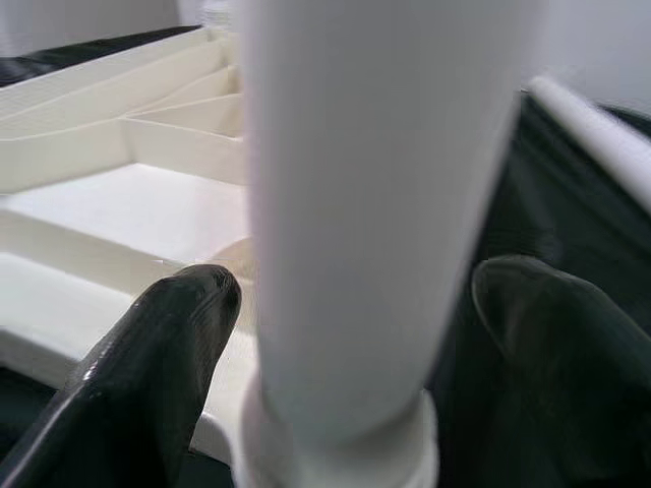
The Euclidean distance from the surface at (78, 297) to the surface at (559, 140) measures 41.7 centimetres.
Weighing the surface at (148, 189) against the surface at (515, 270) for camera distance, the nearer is the surface at (515, 270).
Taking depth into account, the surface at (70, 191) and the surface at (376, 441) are 27.1 centimetres apart.
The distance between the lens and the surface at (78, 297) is 17.5 centimetres.
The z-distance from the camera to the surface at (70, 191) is 27.4 centimetres.
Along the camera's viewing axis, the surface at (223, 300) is 8.4 centimetres out.
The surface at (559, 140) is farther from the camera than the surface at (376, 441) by 30.8 centimetres.
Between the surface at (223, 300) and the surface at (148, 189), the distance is 22.8 centimetres.
